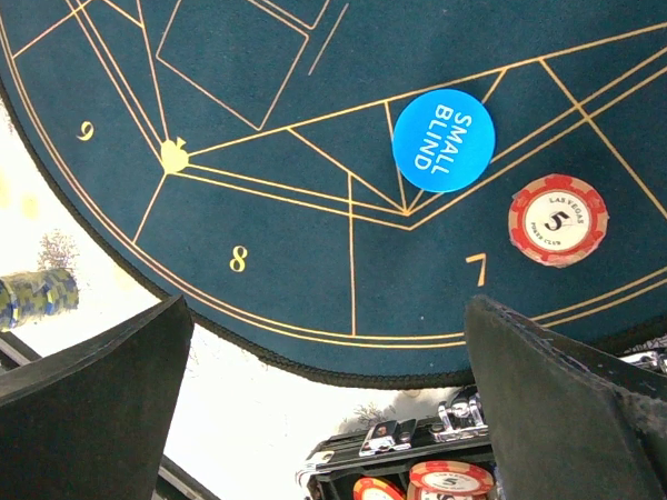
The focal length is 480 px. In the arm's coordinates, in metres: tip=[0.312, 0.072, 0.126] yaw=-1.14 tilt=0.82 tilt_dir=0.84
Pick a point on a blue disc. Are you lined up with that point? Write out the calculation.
Blue disc: pixel (444, 130)
Spot straight below the gripper: (416, 251)
Error right in the picture ≈ 0.014 m
Error up in the picture ≈ 0.062 m
Picture right, in the arm's axes = (cos(yaw), sin(yaw)) = (cos(-1.14), sin(-1.14)) = (0.418, -0.909)
Picture up, in the arm's axes = (-sin(yaw), cos(yaw)) = (0.909, 0.418)
Move = error right × picture right + error up × picture up = 0.014 × (0.418, -0.909) + 0.062 × (0.909, 0.418) = (0.062, 0.013) m
New position = tip + move = (0.312, 0.072) + (0.062, 0.013) = (0.374, 0.085) m
Length of the move = √(0.062² + 0.013²) = 0.063 m
Lined up (within 0.02 m)? 0.063 ≥ 0.02, so no
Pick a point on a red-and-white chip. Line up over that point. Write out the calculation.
Red-and-white chip: pixel (558, 216)
Spot straight below the gripper: (416, 251)
Error right in the picture ≈ 0.067 m
Error up in the picture ≈ 0.022 m
Picture right, in the arm's axes = (cos(yaw), sin(yaw)) = (cos(-1.14), sin(-1.14)) = (0.418, -0.909)
Picture up, in the arm's axes = (-sin(yaw), cos(yaw)) = (0.909, 0.418)
Move = error right × picture right + error up × picture up = 0.067 × (0.418, -0.909) + 0.022 × (0.909, 0.418) = (0.048, -0.052) m
New position = tip + move = (0.312, 0.072) + (0.048, -0.052) = (0.360, 0.020) m
Length of the move = √(0.048² + (-0.052)²) = 0.071 m
Lined up before moving (within 0.02 m)? 0.071 ≥ 0.02, so no
